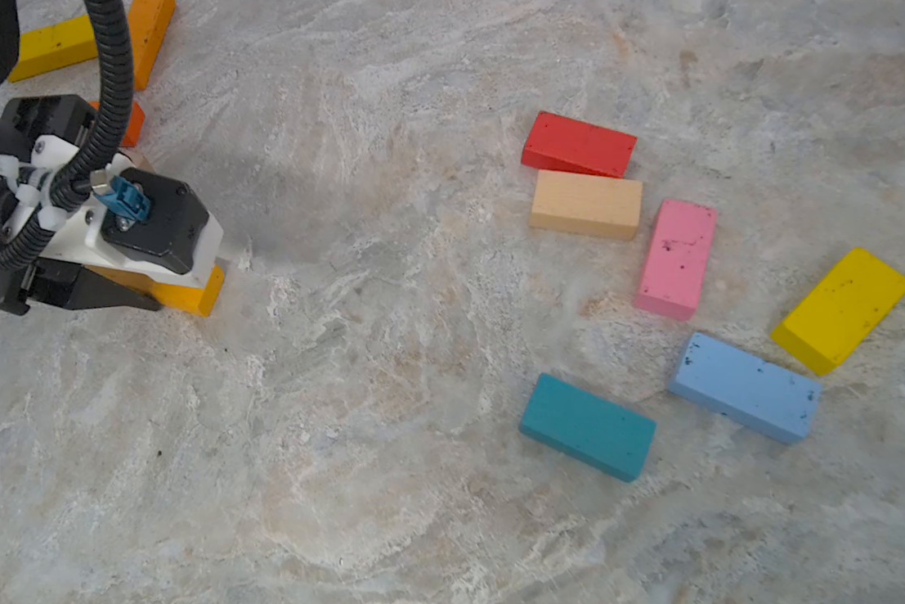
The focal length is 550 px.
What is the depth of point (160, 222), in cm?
23.4
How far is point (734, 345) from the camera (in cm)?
29.4
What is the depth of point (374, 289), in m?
0.34
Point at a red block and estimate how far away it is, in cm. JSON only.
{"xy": [578, 146], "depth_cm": 33.5}
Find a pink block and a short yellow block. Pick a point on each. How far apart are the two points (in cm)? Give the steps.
Pink block: at (676, 257), depth ≈ 30.1 cm
Short yellow block: at (840, 310), depth ≈ 27.7 cm
Offset across the image ≈ 7.6 cm
Depth offset = 30.1 - 27.7 = 2.4 cm
Distance = sqrt(offset across the image^2 + depth offset^2) = sqrt(7.6^2 + 2.4^2) = 8.0 cm
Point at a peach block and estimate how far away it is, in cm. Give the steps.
Location: (586, 204)
Edges: (533, 197), (641, 212)
Apparent span = sqrt((641 - 533)^2 + (212 - 197)^2) = 109 px
Physical span ≈ 6.1 cm
Depth = focal length * physical span / apparent span = 550 * 6.1 / 109 = 30.8 cm
